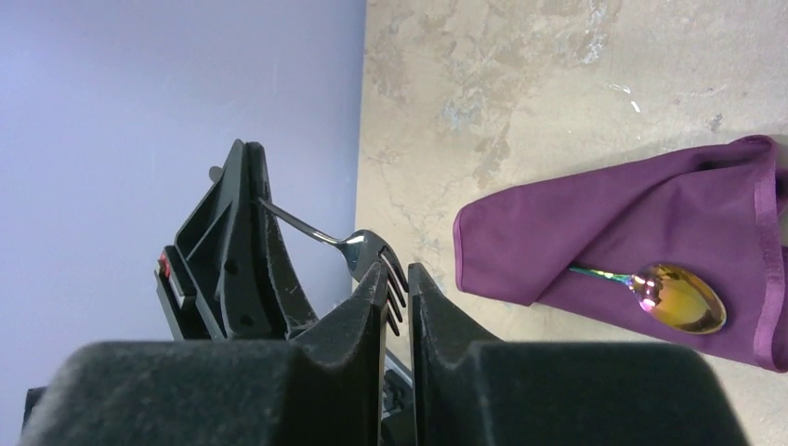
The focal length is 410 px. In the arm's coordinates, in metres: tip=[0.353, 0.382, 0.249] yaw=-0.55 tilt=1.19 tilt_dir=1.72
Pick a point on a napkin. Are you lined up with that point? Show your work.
Napkin: pixel (682, 208)
Where the gripper would land, going straight down: (672, 234)
Offset right in the image ≈ 0.008 m
Offset up in the image ≈ 0.018 m
Image right, in the arm's axes = (cos(yaw), sin(yaw)) = (cos(-0.55), sin(-0.55)) = (0.853, -0.523)
Image up, in the arm's axes = (-sin(yaw), cos(yaw)) = (0.523, 0.853)
Move = offset right * image right + offset up * image up = 0.008 * (0.853, -0.523) + 0.018 * (0.523, 0.853) = (0.016, 0.011) m
Target = tip + move = (0.353, 0.382) + (0.016, 0.011) = (0.369, 0.393) m
Length of the move = sqrt(0.016^2 + 0.011^2) = 0.019 m
Lined up (within 0.02 m)? 0.019 < 0.02, so yes
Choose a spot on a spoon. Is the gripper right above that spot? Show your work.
Spoon: pixel (676, 297)
Where the gripper would land, going straight down: (672, 234)
Offset right in the image ≈ 0.005 m
Offset up in the image ≈ -0.041 m
Image right, in the arm's axes = (cos(yaw), sin(yaw)) = (cos(-0.55), sin(-0.55)) = (0.853, -0.523)
Image up, in the arm's axes = (-sin(yaw), cos(yaw)) = (0.523, 0.853)
Move = offset right * image right + offset up * image up = 0.005 * (0.853, -0.523) + (-0.041) * (0.523, 0.853) = (-0.017, -0.038) m
Target = tip + move = (0.353, 0.382) + (-0.017, -0.038) = (0.336, 0.344) m
Length of the move = sqrt((-0.017)^2 + (-0.038)^2) = 0.042 m
Lined up (within 0.02 m)? 0.042 >= 0.02, so no
